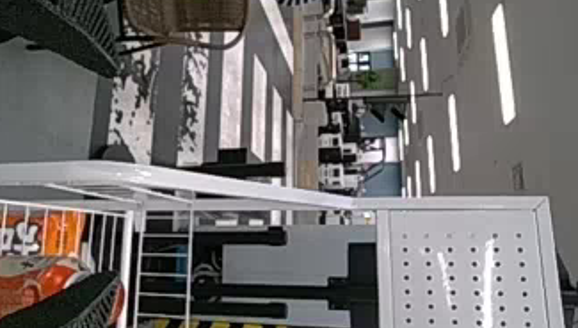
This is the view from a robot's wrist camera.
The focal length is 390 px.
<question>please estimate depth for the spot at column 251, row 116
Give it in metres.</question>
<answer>4.25 m</answer>
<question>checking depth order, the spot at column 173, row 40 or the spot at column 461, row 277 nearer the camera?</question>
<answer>the spot at column 461, row 277</answer>
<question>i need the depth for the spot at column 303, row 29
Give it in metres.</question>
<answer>7.18 m</answer>
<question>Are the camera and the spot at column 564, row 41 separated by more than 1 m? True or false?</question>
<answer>true</answer>
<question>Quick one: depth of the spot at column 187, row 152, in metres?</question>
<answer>2.69 m</answer>
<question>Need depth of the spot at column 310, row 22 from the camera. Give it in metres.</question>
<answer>7.36 m</answer>
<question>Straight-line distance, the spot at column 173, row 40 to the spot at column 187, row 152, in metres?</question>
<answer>1.28 m</answer>
